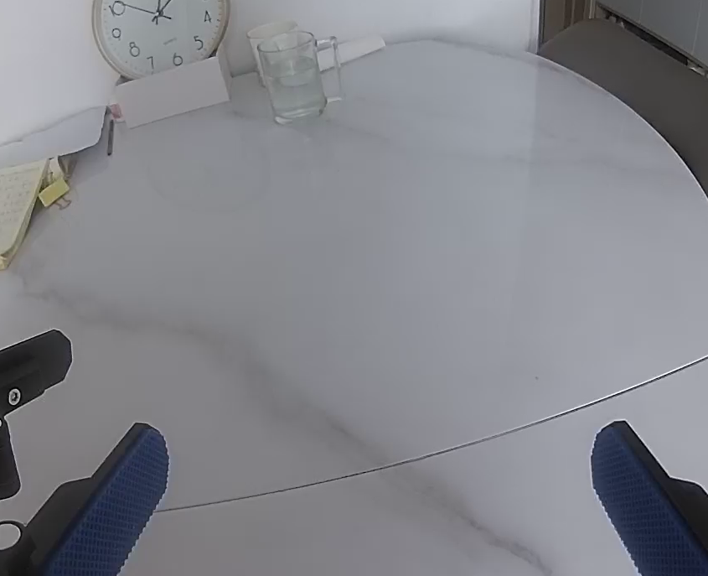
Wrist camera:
<question>Verify: point column 91, row 545 has smaller depth from the camera than point column 78, row 339. Answer in JSON.</question>
<answer>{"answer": true}</answer>
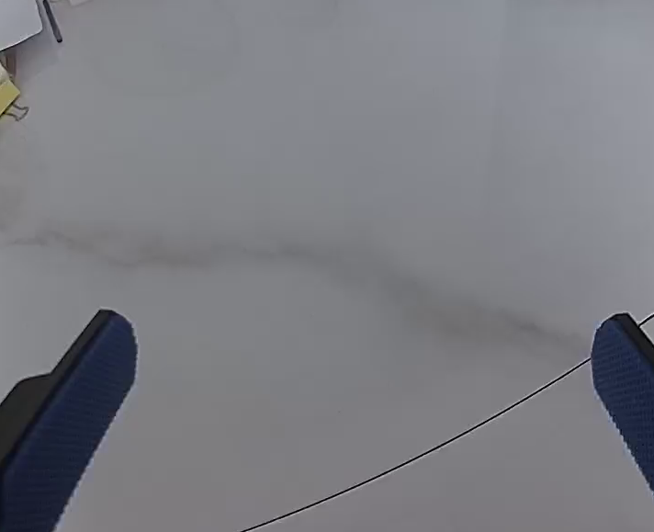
<question>Verify: point column 261, row 442 has smaller depth from the camera than the round white marble table near column 373, row 141. Answer in JSON.</question>
<answer>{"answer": true}</answer>
